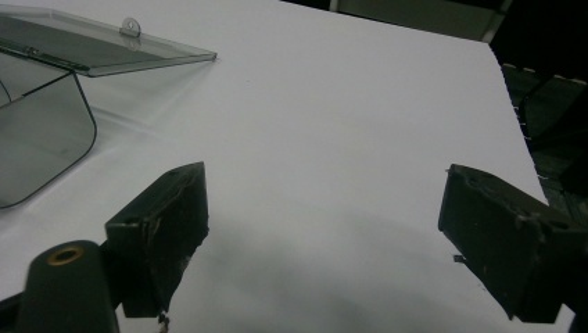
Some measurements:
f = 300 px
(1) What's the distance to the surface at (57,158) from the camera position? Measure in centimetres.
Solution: About 15.4 centimetres.
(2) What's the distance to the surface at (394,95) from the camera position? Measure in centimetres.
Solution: About 24.9 centimetres.
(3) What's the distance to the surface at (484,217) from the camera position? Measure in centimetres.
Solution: About 7.6 centimetres.
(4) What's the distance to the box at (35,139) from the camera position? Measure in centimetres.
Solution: About 14.2 centimetres.
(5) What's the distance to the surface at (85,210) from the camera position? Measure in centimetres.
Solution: About 14.1 centimetres.
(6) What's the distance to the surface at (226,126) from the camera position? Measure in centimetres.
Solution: About 19.7 centimetres.
